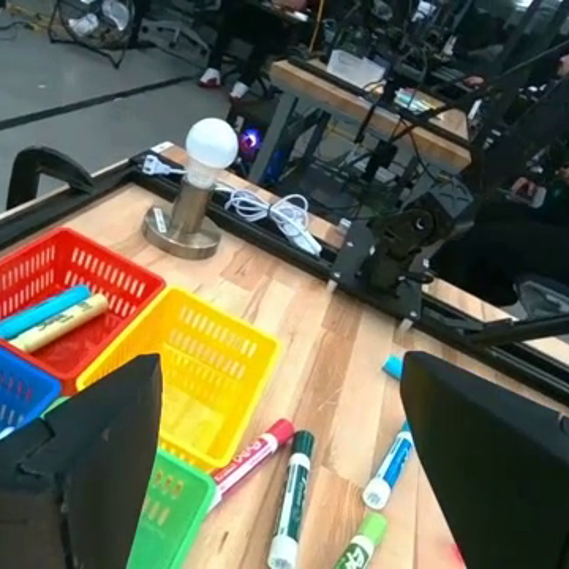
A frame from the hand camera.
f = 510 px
If a plate must go to the right of both the pink marker at column 277, row 435 and the blue marker at column 392, row 465 in the image, which one must it go beside, the blue marker at column 392, row 465 or the pink marker at column 277, row 435?
The blue marker

Were the pink marker at column 277, row 435 swapped with the blue marker at column 392, row 465, would the pink marker at column 277, row 435 move toward the right side of the frame?
Yes

